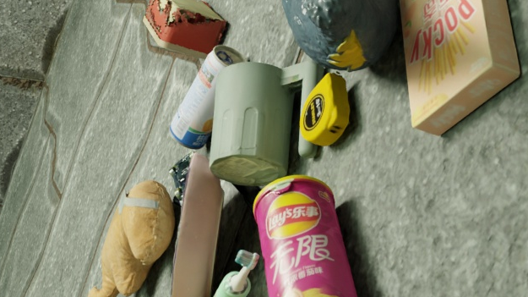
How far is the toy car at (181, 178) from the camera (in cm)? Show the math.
Opposite edges: (189, 153), (178, 204)
Real size ~ 6.6 cm
Apparent size = sqrt((189 - 178)**2 + (204 - 153)**2) = 52 px
Focal length ~ 780 px
Distance = focal length * real size / apparent size = 780 * 6.6 / 52 = 99.0 cm
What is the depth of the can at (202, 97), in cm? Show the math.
Opposite edges: (231, 47), (182, 145)
Real size ~ 14.0 cm
Apparent size = sqrt((231 - 182)**2 + (145 - 47)**2) = 110 px
Distance = focal length * real size / apparent size = 780 * 14.0 / 110 = 99.3 cm
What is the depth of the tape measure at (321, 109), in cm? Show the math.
Opposite edges: (327, 72), (327, 146)
Real size ~ 6.7 cm
Apparent size = 146 - 72 = 74 px
Distance = focal length * real size / apparent size = 780 * 6.7 / 74 = 70.6 cm
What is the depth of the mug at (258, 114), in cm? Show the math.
Opposite edges: (262, 63), (262, 186)
Real size ~ 12.5 cm
Apparent size = 186 - 63 = 123 px
Distance = focal length * real size / apparent size = 780 * 12.5 / 123 = 79.3 cm
